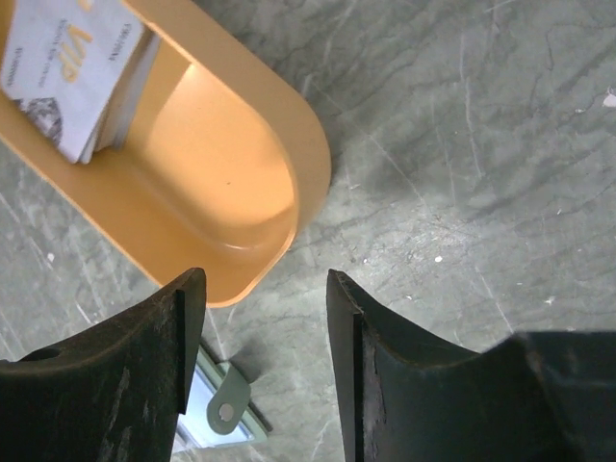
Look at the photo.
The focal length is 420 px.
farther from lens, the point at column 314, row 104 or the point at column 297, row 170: point at column 314, row 104
